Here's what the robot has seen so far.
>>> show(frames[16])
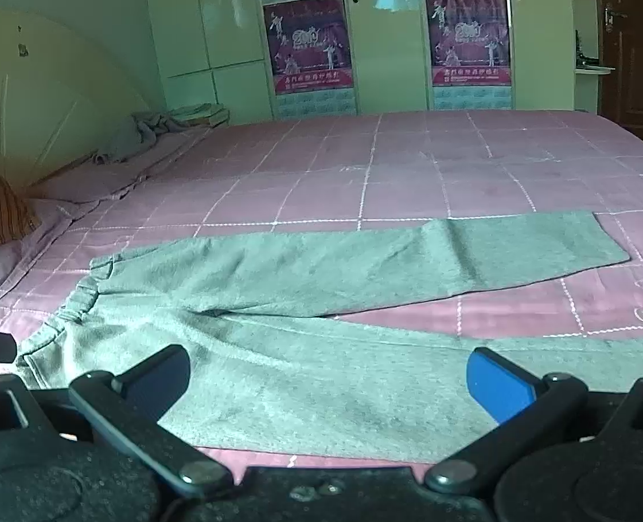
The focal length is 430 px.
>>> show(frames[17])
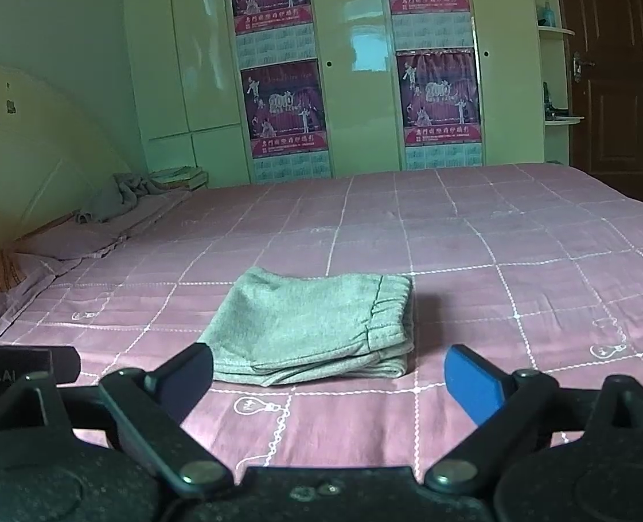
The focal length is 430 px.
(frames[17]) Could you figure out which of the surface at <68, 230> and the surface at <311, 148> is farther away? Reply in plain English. The surface at <311, 148> is deeper.
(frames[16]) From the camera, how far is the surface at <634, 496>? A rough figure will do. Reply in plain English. That's 0.04 metres.
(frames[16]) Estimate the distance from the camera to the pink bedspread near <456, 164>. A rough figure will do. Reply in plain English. Roughly 0.91 metres.
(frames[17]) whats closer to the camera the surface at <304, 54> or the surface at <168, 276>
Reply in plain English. The surface at <168, 276> is the nearer one.
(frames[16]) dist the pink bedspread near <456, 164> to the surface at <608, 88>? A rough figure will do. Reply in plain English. Somewhere around 2.07 metres.
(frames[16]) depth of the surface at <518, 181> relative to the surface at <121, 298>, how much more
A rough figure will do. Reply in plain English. 0.18 metres more distance.
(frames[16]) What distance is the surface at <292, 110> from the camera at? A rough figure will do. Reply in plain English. I'd say 2.04 metres.
